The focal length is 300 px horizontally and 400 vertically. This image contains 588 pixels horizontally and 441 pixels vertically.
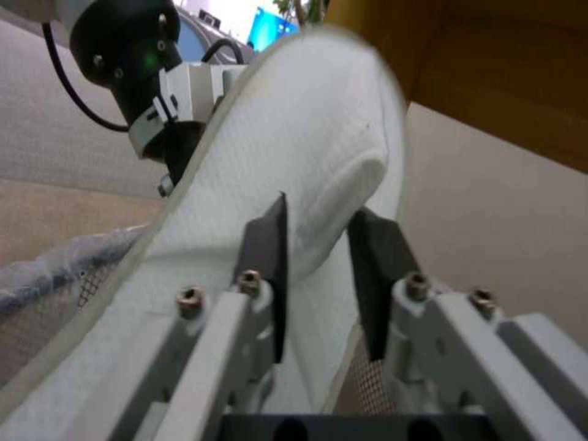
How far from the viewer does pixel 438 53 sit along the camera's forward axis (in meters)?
0.725

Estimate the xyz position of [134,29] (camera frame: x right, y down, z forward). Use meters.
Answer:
(-0.089, -0.078, 0.163)

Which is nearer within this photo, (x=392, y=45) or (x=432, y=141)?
(x=392, y=45)

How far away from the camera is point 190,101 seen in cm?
17.1

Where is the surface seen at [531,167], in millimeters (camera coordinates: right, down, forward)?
(669, -106, 833)

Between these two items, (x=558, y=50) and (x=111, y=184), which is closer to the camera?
(x=558, y=50)

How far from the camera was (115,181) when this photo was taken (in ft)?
3.003

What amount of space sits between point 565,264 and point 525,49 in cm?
46.4

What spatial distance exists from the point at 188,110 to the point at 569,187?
99.8 cm

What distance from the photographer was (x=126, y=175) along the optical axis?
97.5 cm

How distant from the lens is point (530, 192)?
0.837 m

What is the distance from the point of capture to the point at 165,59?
0.569 ft

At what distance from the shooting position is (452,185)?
970 mm

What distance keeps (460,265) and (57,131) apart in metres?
1.355

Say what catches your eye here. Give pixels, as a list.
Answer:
- slipper (306,153)

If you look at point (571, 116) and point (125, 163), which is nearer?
point (571, 116)

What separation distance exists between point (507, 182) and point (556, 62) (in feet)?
1.096

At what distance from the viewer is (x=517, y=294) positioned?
85.3 cm
